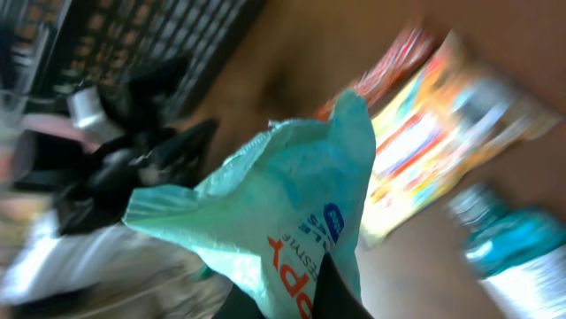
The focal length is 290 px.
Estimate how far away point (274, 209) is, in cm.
7.3
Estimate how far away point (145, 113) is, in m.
0.352
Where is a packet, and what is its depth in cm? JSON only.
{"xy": [458, 114], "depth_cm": 29.5}
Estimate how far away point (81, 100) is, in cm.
27.6
